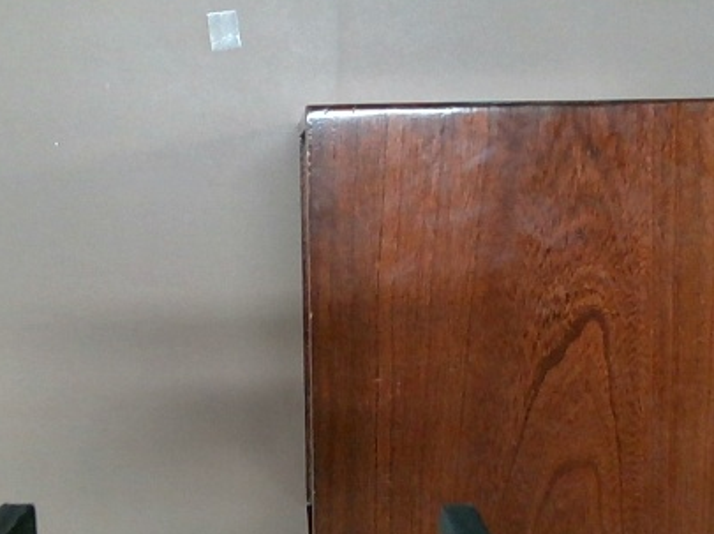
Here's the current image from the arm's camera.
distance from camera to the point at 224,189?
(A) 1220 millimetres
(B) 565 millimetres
(B)
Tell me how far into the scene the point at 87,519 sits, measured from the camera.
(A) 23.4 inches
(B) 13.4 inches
(A)
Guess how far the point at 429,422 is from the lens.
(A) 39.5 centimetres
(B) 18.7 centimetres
(A)
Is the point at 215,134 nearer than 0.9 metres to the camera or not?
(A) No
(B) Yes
(B)
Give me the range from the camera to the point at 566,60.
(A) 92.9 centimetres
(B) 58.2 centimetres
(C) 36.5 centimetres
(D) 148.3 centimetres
(B)
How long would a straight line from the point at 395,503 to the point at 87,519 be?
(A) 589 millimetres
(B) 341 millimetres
(B)
